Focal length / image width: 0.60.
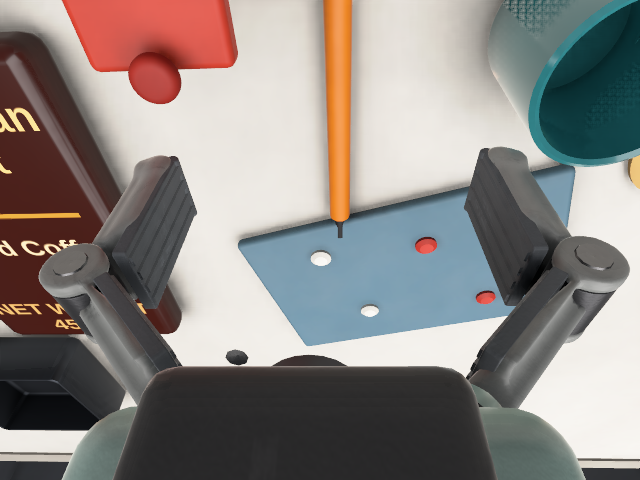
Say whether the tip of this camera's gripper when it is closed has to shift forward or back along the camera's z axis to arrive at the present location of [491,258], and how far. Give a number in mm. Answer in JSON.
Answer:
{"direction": "back", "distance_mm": 18}

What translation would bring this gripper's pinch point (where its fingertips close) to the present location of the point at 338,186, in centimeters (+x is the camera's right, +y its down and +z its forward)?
(0.9, -1.4, 12.0)

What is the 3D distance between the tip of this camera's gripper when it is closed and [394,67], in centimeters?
11.4

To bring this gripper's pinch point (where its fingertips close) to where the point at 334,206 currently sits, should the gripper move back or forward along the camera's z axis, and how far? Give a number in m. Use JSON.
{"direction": "forward", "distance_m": 0.134}

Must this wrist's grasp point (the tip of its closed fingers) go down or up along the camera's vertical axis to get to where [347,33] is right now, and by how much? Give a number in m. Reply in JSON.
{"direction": "up", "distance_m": 0.080}

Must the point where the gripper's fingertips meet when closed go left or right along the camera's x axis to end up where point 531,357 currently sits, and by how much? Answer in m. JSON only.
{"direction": "right", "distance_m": 0.040}

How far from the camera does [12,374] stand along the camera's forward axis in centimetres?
39.2

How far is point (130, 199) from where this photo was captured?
11.2 centimetres

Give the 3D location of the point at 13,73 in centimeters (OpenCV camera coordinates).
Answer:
(-15.0, -8.2, 19.3)

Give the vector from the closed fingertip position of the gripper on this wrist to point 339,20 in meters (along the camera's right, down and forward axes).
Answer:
(0.007, -0.083, 0.051)

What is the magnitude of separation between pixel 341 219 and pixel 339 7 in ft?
0.434

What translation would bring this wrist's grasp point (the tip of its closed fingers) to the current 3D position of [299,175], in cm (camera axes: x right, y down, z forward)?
(-1.6, -2.3, 13.1)

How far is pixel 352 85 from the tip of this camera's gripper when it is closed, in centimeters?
11.0

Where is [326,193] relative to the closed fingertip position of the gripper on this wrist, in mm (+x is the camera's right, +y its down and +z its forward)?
(2, -12, 142)

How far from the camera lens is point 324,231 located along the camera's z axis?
0.289m

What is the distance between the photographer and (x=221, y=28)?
124 mm

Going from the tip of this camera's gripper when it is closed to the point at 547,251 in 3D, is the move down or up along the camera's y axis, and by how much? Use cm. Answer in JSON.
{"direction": "down", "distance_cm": 2.3}

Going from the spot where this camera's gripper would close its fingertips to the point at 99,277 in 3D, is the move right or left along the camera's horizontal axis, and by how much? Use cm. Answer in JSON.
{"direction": "left", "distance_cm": 5.4}
